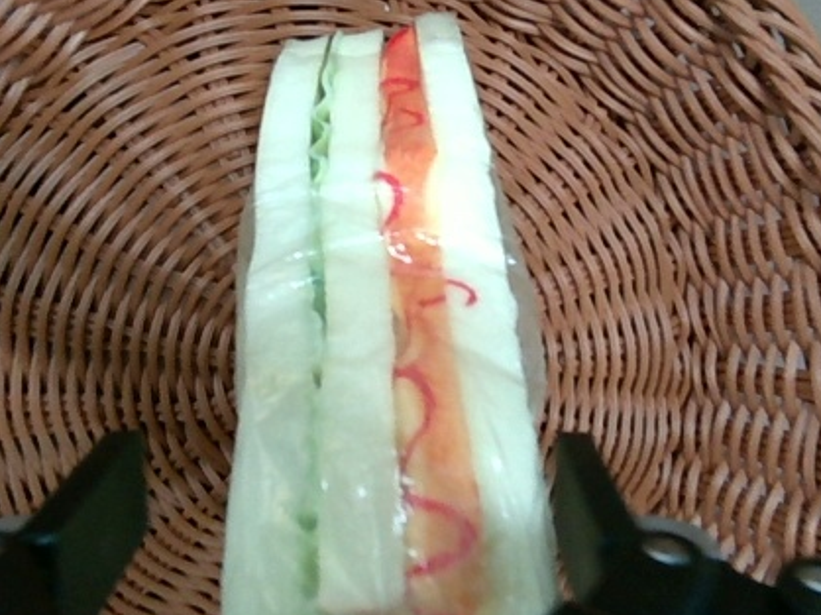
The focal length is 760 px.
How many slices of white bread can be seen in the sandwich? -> Three
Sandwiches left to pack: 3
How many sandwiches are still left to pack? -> 3 sandwiches
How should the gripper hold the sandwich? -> Gently, without squeezing it flat
The gripper should point straight at the sandwich at column 376, row 360. How far must it move in each in-plane direction? -> right 0.2 inches, up 1.3 inches
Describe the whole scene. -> A sandwich in clear plastic wrap sits on brown woven wicker, with its cut side facing the camera. Its white bread holds a green leafy filling and an orange-red filling, with red squiggles along the front. Two dark gripper fingers show at the lower left and lower right.
